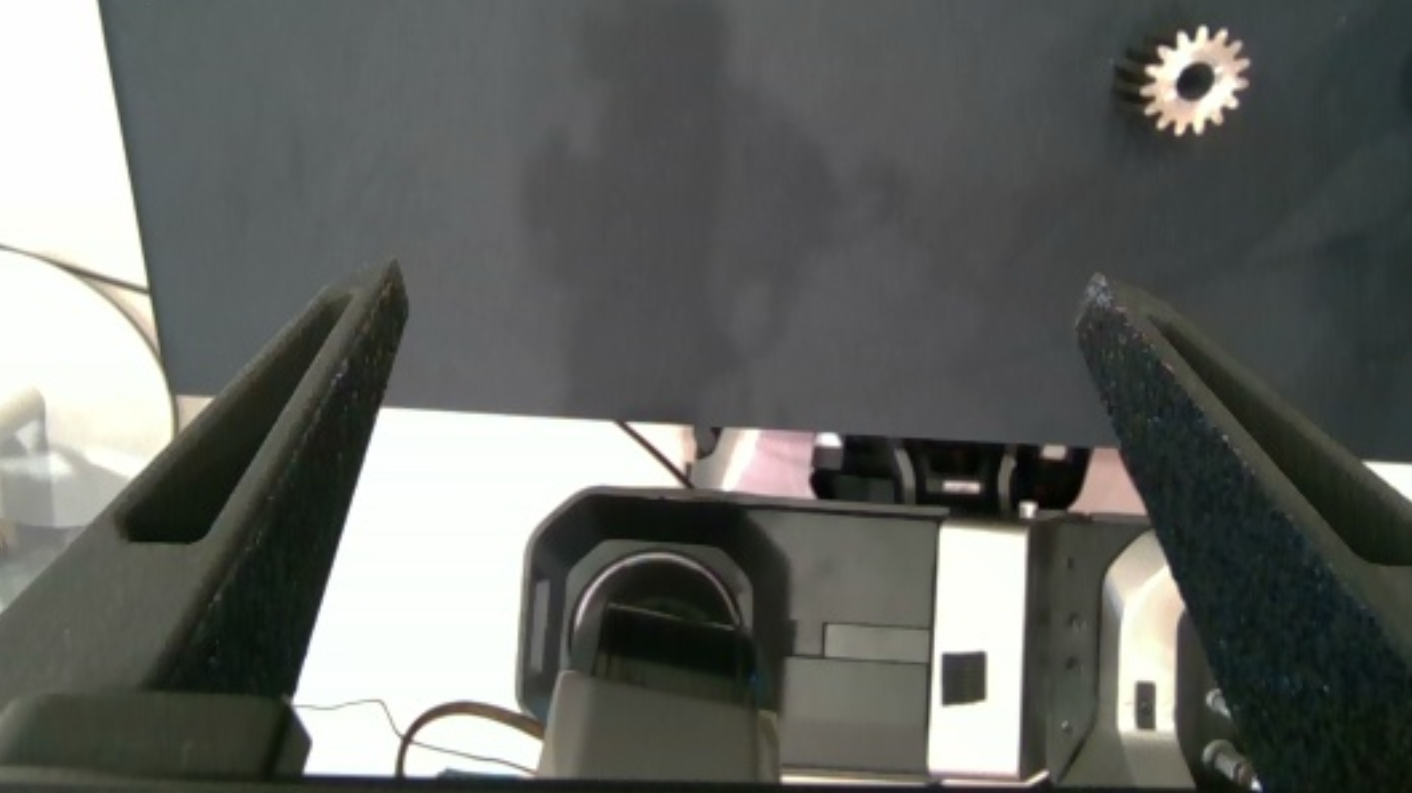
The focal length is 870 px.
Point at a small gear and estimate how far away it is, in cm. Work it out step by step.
Position in the image: (1183, 78)
Edges: (1165, 38), (1208, 124)
Size in pixels = sqrt((1208 - 1165)^2 + (124 - 38)^2) = 96 px
Real size ≈ 3.9 cm
Distance from the camera = focal length * real size / size in pixels = 870 * 3.9 / 96 = 35.3 cm
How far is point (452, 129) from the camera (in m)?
0.377
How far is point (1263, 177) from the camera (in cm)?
38.0
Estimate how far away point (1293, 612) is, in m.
0.081
